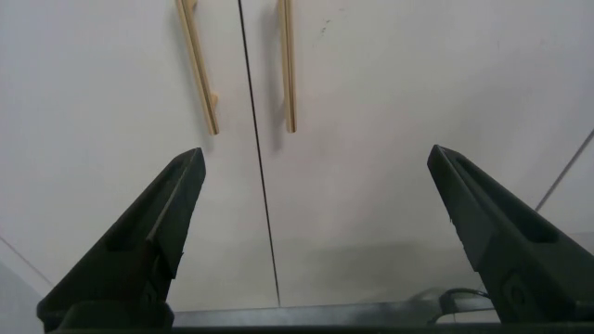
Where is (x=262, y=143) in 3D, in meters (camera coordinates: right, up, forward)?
(-0.036, 0.031, 0.336)

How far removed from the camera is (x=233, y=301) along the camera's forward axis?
23.38 inches

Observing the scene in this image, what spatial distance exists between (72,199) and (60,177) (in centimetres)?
3.7

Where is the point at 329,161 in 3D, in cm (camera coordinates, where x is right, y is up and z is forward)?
(4.2, 1.1, 35.9)

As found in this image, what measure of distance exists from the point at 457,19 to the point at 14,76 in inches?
15.53

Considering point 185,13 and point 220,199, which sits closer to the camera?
point 185,13

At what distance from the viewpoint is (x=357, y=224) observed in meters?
0.446

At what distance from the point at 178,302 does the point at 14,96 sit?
44.7cm

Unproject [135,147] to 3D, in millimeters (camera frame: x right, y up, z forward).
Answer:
(-175, 26, 328)

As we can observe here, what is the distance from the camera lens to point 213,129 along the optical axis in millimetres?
307

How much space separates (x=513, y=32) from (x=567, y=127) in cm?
16.1

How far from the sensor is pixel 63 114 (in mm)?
295

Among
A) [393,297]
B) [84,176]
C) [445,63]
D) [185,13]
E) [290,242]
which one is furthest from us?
[393,297]

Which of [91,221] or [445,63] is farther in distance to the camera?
[91,221]

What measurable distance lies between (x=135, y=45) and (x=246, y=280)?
42.2 centimetres

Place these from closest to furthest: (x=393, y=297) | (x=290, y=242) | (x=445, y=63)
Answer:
(x=445, y=63)
(x=290, y=242)
(x=393, y=297)

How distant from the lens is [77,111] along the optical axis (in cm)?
29.5

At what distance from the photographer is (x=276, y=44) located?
0.861 ft

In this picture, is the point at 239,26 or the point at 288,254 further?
the point at 288,254

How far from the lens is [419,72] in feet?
0.945

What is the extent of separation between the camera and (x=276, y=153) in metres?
0.346

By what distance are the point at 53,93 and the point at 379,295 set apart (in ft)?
2.016

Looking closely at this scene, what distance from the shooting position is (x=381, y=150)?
352 millimetres
